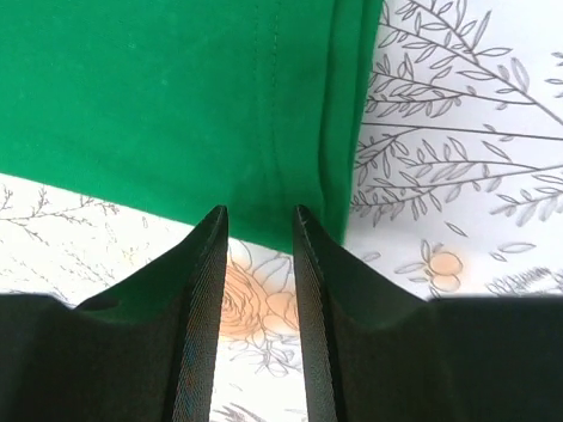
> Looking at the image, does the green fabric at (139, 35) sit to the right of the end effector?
no
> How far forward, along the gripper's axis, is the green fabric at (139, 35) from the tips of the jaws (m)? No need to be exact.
approximately 0.04 metres
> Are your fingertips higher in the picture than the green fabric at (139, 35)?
no
